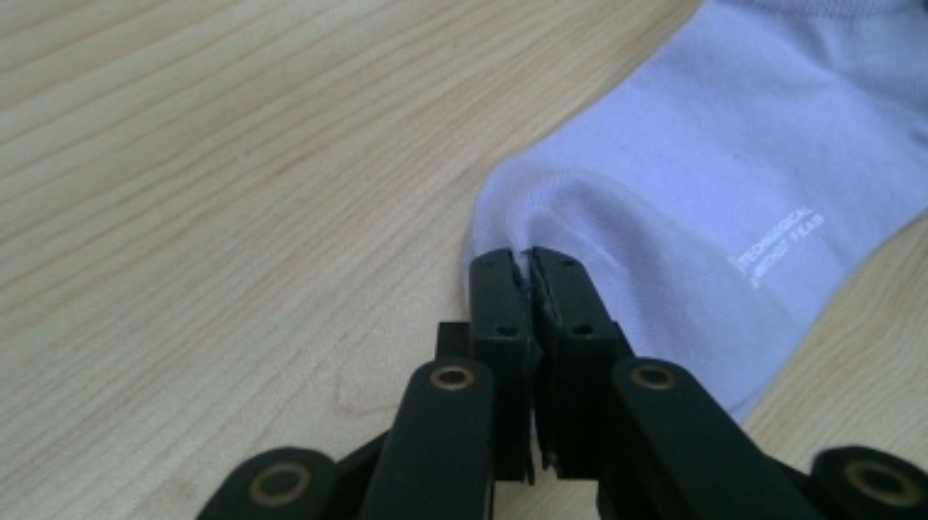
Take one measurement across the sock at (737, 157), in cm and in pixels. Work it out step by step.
True size ~ 8.1 cm
Edge pixels: (646, 67), (851, 269)
Size in pixels = sqrt((851 - 646)**2 + (269 - 67)**2) = 288 px
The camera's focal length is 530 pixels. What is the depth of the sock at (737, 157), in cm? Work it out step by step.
Depth = focal length * true size / size in pixels = 530 * 8.1 / 288 = 14.9 cm
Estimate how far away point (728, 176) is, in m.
0.15
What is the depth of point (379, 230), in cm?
13.4
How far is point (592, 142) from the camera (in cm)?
14.3
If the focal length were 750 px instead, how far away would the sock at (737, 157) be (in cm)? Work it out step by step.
Depth = focal length * true size / size in pixels = 750 * 8.1 / 288 = 21.1 cm
